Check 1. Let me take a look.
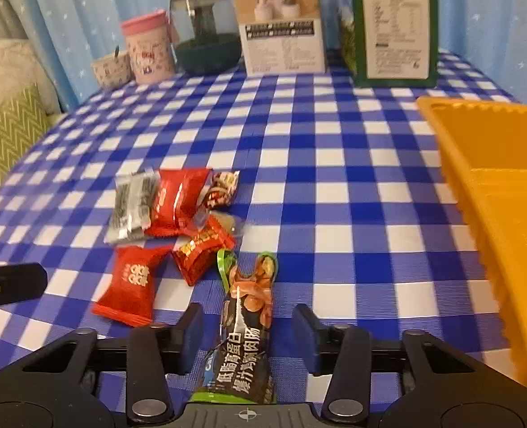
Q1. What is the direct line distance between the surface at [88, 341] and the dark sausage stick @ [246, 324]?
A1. 11.3 cm

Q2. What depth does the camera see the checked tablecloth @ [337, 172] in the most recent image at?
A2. 31.1 cm

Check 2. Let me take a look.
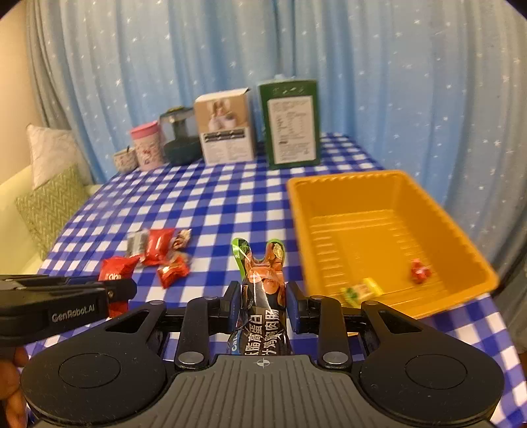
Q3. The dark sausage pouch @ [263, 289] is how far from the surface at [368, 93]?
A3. 82.5 cm

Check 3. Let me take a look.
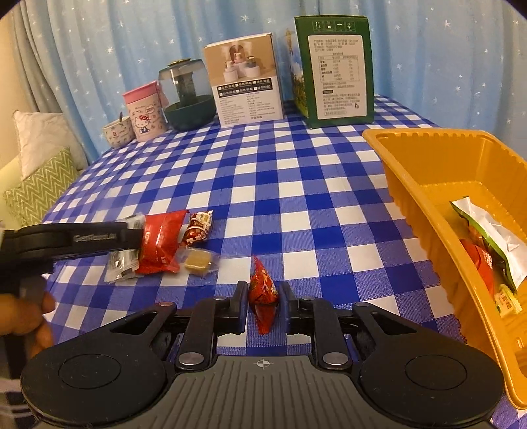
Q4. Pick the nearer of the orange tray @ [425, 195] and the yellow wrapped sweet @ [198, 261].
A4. the orange tray

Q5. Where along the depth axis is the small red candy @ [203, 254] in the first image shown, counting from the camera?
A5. 23.5 cm

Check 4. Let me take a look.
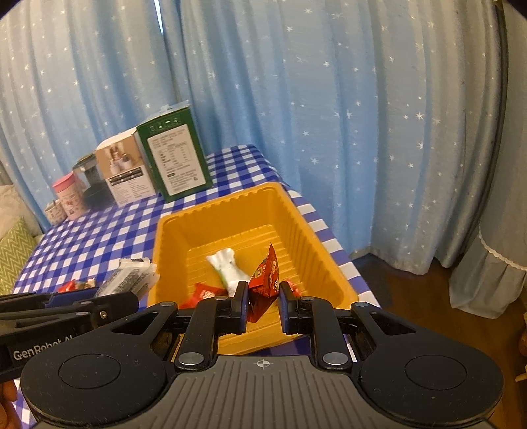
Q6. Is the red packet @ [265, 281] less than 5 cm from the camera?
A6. no

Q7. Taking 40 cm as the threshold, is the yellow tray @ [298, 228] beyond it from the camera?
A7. no

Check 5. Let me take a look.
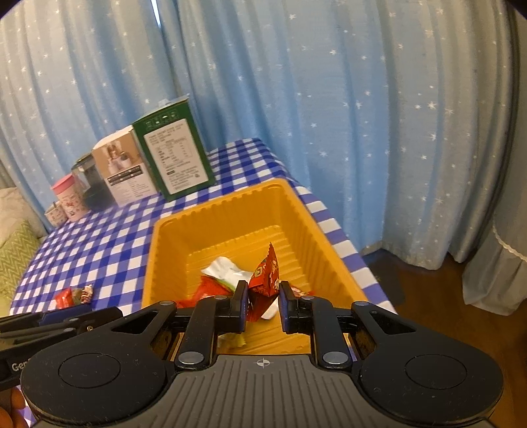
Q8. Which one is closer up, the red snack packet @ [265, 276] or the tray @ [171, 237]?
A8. the red snack packet

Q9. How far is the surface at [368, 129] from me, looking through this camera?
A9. 77.8 cm

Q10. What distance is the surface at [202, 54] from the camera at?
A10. 58.0 cm

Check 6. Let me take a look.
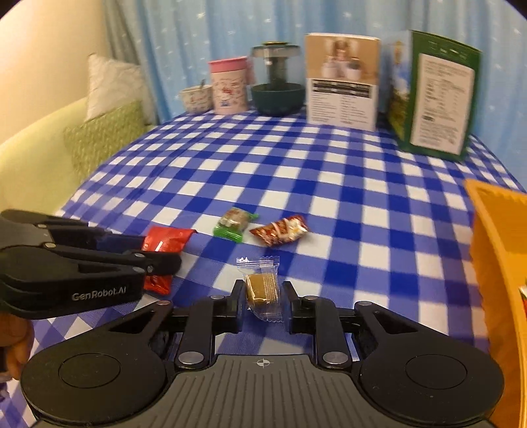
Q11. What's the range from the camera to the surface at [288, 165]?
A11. 32.4 cm

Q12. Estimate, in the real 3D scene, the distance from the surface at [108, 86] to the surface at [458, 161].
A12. 137.6 cm

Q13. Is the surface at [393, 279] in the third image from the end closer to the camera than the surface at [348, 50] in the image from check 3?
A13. no

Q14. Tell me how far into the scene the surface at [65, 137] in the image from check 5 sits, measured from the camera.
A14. 77.2 cm

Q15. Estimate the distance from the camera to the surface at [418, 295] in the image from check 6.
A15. 16.9 cm

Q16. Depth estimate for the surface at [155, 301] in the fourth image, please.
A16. 26.0 cm

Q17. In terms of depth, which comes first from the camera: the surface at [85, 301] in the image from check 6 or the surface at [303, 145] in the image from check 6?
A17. the surface at [85, 301] in the image from check 6

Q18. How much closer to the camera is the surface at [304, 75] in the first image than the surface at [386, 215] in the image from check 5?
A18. 53.1 cm

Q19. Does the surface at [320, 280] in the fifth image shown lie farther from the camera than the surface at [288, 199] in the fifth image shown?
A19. no

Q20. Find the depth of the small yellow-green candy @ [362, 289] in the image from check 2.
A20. 26.9 cm

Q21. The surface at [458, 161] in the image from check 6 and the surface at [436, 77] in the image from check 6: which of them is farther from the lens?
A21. the surface at [458, 161] in the image from check 6

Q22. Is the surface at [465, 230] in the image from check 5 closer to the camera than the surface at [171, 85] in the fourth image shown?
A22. no

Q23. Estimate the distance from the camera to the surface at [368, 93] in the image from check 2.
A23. 69.0 cm

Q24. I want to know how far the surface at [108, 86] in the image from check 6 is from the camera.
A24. 89.4 cm

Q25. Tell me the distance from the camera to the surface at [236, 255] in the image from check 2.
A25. 16.5 cm

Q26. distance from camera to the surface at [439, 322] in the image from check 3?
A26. 13.9 cm

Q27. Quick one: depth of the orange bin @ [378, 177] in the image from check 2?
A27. 38.2 cm

